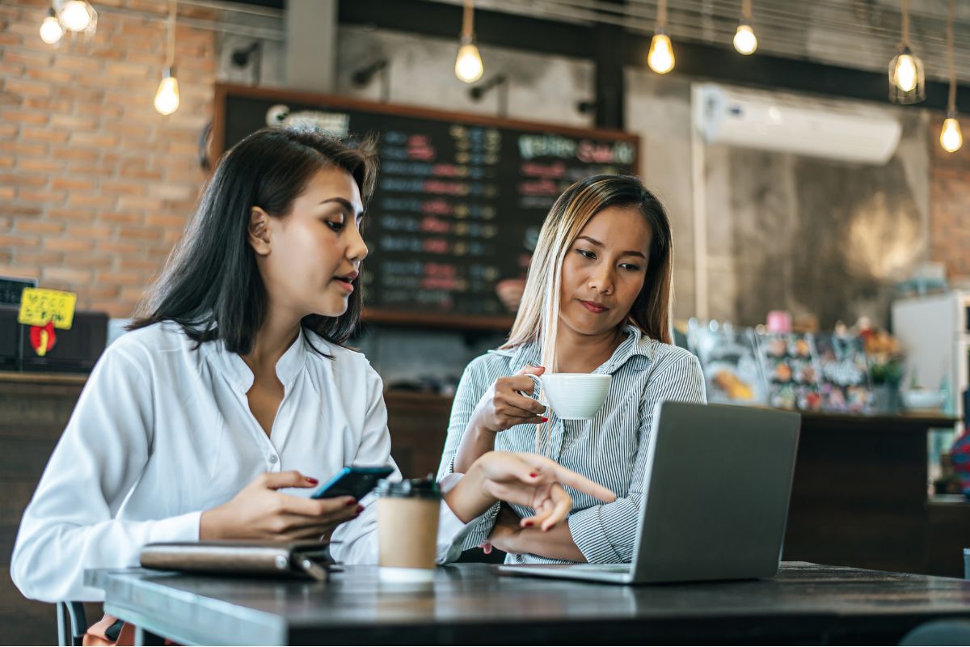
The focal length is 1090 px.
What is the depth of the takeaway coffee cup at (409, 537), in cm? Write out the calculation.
Edge pixels: (409, 479), (409, 584)
Actual span ≈ 12.9 cm
Apparent span = 584 − 479 = 105 px
Distance from the camera = focal length × actual span / apparent span = 1090 × 12.9 / 105 = 133.9 cm
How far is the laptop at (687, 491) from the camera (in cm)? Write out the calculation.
Edge pixels: (500, 571), (799, 415)
Actual span ≈ 43.8 cm
Apparent span = √((799 − 500)² + (571 − 415)²) = 337 px
Distance from the camera = focal length × actual span / apparent span = 1090 × 43.8 / 337 = 141.7 cm
